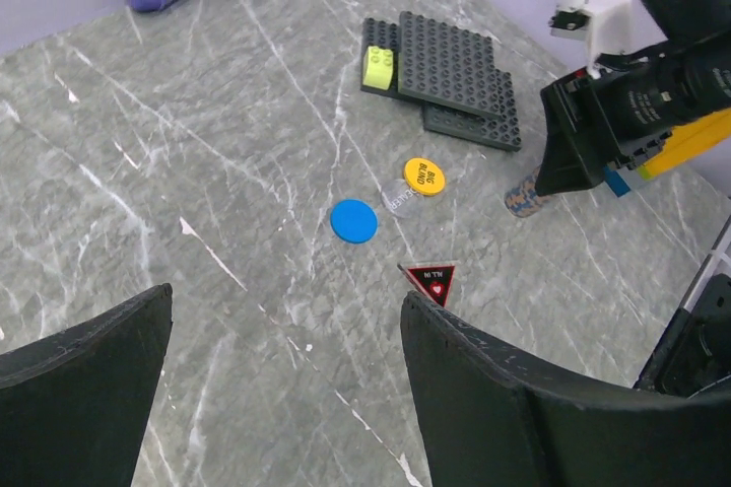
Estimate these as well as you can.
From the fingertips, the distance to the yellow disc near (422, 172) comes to 39.2 centimeters.
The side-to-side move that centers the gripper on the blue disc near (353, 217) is 5.7 centimeters right.
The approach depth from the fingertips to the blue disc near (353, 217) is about 23.5 centimeters.
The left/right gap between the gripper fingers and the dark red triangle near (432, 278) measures 13.7 centimeters right.
